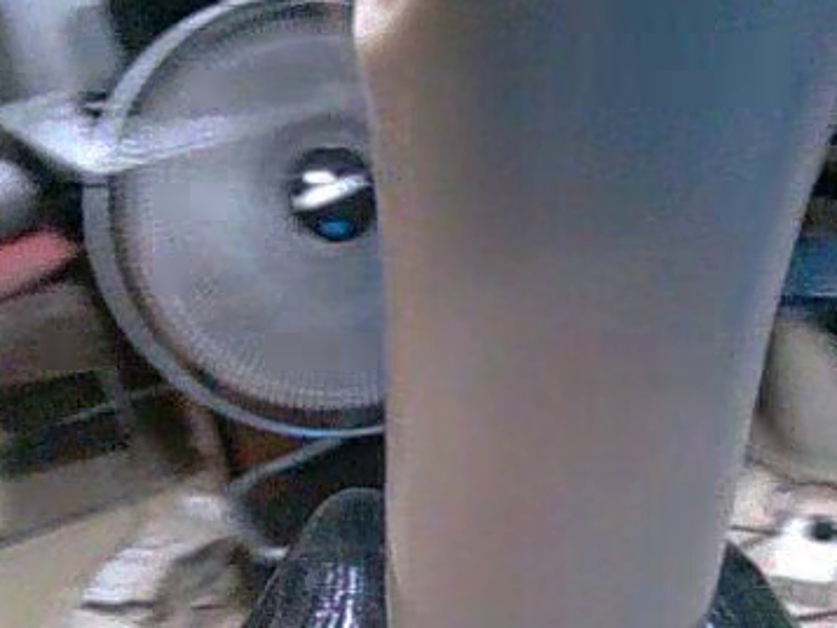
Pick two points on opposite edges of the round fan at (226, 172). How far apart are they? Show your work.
Real size ≈ 38.7 cm
Opposite edges: (212, 8), (249, 423)
Apparent size = √((249 - 212)² + (423 - 8)²) = 417 px
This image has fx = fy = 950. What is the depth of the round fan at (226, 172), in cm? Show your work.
Depth = focal length · real size / apparent size = 950 · 38.7 / 417 = 88.2 cm
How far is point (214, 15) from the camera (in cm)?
87.4
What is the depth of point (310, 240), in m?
0.88
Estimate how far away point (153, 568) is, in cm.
131.8
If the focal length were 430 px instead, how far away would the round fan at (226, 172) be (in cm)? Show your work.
Depth = focal length · real size / apparent size = 430 · 38.7 / 417 = 39.9 cm
